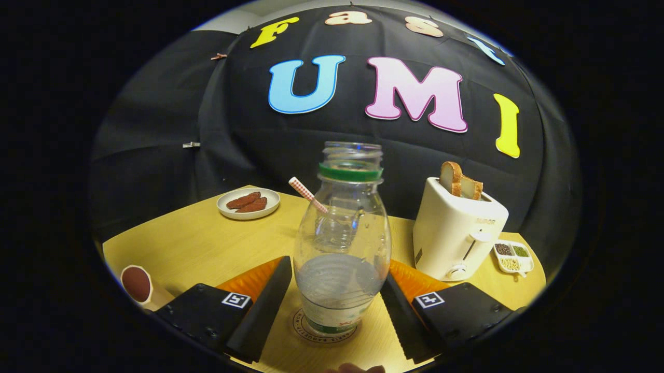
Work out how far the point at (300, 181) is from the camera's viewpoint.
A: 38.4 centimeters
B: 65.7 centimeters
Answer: B
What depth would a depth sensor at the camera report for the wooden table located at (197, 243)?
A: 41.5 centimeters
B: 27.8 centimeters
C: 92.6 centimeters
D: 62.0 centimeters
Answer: B
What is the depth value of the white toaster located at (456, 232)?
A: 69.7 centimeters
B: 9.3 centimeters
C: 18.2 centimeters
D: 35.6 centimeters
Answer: C
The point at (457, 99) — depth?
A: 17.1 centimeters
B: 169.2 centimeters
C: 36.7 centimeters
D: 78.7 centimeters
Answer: C
